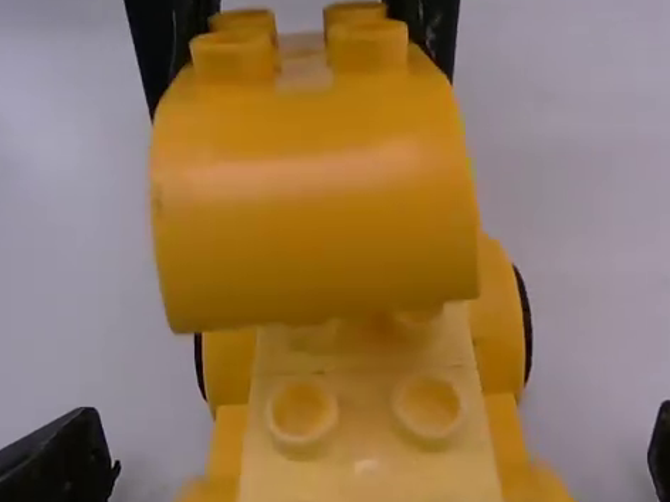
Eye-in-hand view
Question: Is the yellow curved block at (312,197) too far for the gripper's fingertips, given they can travel 3 centimeters at most? Reply YES or NO.
Answer: YES

Question: Toward the yellow assembly at (338,274), how far does the yellow curved block at (312,197) need to go in each camera direction: left/right, up/down, forward/back? Report lengths in centimeters. Use signs: + is left and up and forward.
Answer: -0.3, -0.8, -0.2

